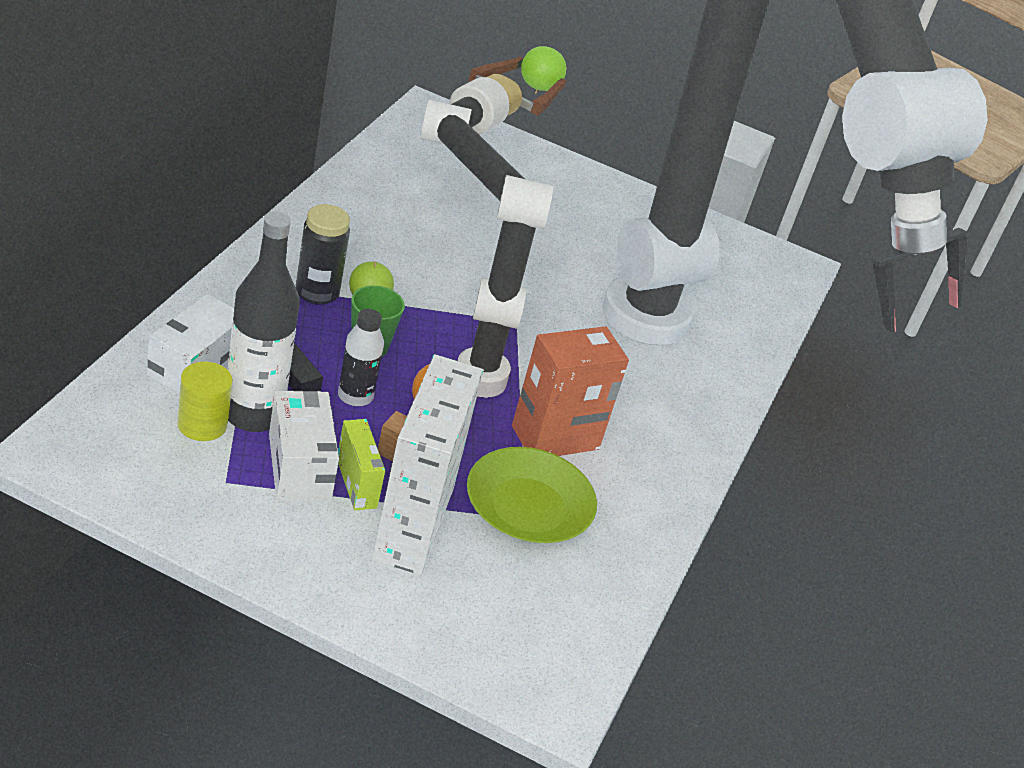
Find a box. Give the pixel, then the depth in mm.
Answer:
(570, 390), 1891 mm

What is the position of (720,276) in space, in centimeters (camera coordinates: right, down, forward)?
(32.6, -16.8, 236.0)

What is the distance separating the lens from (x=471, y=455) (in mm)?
1941

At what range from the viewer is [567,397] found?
1898 mm

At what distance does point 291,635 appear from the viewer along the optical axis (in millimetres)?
1697

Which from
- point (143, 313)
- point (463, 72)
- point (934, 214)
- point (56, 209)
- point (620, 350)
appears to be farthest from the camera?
point (463, 72)

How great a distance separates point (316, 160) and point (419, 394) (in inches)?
78.16

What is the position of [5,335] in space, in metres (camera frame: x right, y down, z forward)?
(-0.686, -0.066, 2.047)

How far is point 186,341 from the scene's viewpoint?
1.89 metres

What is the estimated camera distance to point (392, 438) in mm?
1882

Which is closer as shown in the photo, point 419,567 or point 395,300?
point 419,567

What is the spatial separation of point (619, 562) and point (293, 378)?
0.48m

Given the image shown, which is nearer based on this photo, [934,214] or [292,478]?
[934,214]

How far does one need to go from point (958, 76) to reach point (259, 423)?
918 millimetres

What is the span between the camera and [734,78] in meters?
1.96

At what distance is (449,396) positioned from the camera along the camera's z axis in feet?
5.61

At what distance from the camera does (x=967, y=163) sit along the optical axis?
3.25 metres

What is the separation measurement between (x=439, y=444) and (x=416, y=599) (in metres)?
0.21

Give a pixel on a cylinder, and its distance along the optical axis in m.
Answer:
(204,401), 1.820 m
